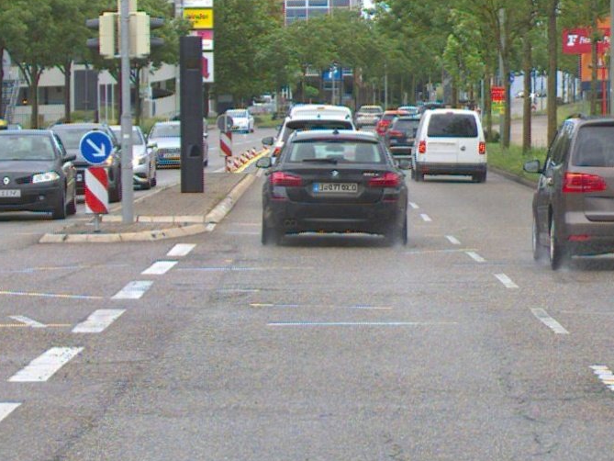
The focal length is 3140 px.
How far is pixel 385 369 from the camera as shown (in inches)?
744

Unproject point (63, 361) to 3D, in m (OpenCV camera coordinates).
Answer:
(-1.51, 0.81, 19.63)

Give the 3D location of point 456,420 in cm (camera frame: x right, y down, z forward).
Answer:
(75, 95, 1586)

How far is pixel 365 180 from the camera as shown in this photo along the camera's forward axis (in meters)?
38.4

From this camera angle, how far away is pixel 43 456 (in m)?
14.1

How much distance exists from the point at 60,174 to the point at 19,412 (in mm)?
33859

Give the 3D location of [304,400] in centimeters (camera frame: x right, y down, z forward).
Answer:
(-2, 91, 1692)

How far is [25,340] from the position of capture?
21.3 m

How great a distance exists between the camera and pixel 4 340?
21347 millimetres

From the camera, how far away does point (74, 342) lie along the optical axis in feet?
69.7

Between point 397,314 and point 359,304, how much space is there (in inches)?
48.7

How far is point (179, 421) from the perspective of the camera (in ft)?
51.3

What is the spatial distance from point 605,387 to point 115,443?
13.6 feet

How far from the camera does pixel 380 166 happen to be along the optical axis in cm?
3878

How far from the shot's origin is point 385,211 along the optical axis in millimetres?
38655
